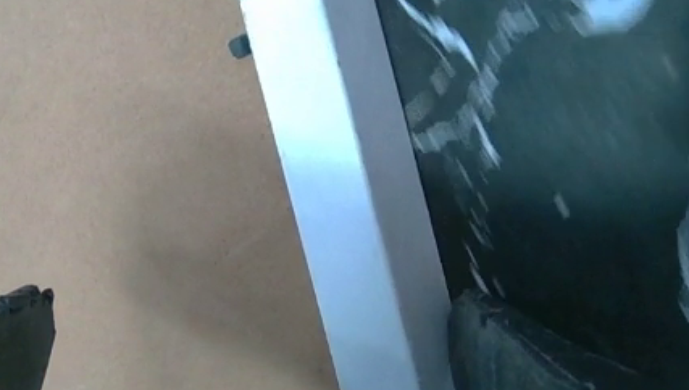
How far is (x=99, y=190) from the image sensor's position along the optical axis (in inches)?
7.66

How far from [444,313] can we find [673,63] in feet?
0.211

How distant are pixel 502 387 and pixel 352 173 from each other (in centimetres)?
5.2

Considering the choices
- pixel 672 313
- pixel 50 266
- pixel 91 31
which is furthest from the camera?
pixel 50 266

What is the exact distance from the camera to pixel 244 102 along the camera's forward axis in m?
0.167

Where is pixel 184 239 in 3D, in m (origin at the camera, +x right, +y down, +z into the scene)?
(-0.043, 0.012, 0.182)

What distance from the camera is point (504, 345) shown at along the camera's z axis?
0.375ft

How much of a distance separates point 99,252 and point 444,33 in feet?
0.383

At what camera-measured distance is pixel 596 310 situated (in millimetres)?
140

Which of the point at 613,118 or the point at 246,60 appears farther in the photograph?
the point at 246,60

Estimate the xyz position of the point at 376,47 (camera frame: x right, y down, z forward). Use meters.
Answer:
(0.006, -0.031, 0.150)

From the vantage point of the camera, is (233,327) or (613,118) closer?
(613,118)

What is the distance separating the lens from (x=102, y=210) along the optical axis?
0.195 meters

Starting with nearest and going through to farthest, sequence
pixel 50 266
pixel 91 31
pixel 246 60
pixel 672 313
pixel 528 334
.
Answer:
1. pixel 528 334
2. pixel 672 313
3. pixel 246 60
4. pixel 91 31
5. pixel 50 266

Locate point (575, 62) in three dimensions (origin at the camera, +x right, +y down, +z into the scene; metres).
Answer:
(0.043, -0.025, 0.136)

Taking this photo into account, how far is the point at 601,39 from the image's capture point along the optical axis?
0.438 feet

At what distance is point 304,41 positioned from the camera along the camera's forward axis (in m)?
0.145

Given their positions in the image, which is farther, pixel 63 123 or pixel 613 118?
pixel 63 123

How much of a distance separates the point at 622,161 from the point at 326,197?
5.7 cm

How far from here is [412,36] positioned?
0.150 metres

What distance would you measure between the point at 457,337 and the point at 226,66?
0.082 meters

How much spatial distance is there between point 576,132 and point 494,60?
0.070 feet

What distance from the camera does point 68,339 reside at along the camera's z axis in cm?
21.1
